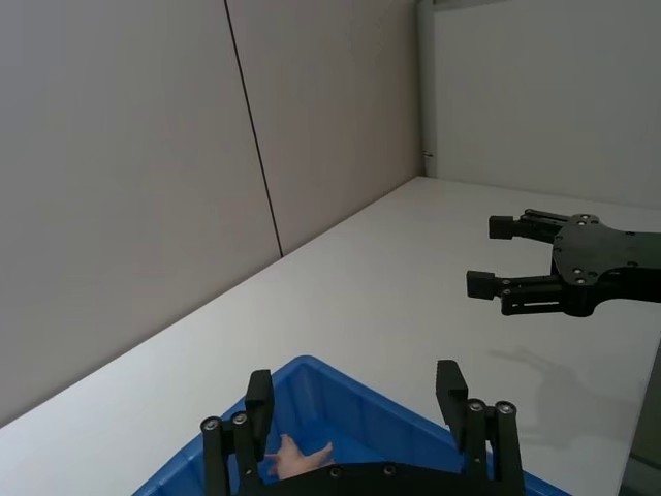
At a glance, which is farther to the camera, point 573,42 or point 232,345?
point 573,42

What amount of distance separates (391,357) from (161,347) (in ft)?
0.914

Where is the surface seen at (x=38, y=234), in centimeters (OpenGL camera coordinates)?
(-29.2, 0.8, -40.1)

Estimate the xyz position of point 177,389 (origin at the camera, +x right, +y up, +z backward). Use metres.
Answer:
(-0.167, -0.158, -0.436)

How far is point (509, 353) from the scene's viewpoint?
1.408 ft

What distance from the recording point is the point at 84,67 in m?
0.402

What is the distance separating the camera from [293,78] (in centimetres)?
59.9

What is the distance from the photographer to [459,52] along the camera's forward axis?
745mm

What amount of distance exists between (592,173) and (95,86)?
0.737 metres

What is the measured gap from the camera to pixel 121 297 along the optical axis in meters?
0.477

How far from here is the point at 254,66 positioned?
1.796ft

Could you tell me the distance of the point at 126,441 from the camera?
383mm

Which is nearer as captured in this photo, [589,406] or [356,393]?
[356,393]

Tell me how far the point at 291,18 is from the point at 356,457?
21.84 inches

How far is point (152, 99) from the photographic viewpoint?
45.7 cm

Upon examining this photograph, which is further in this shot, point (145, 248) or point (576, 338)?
point (145, 248)

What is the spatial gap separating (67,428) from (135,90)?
35.7 cm
